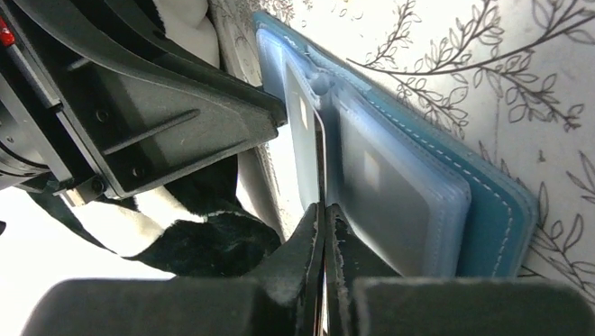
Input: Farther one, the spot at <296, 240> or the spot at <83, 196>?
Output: The spot at <83, 196> sits farther back.
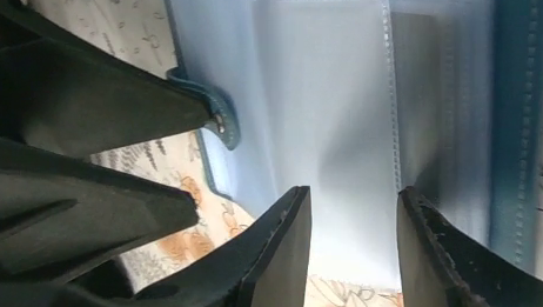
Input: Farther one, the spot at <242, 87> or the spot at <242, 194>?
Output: The spot at <242, 194> sits farther back.
